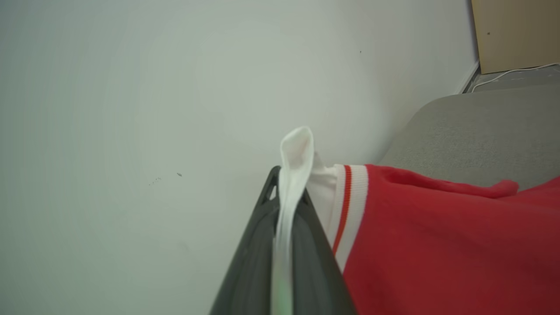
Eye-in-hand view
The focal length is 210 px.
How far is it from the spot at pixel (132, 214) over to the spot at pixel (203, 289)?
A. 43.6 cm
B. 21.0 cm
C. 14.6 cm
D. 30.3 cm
B
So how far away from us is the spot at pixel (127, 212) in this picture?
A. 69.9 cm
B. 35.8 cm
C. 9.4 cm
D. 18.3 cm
B
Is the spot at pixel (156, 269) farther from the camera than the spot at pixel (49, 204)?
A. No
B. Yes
B
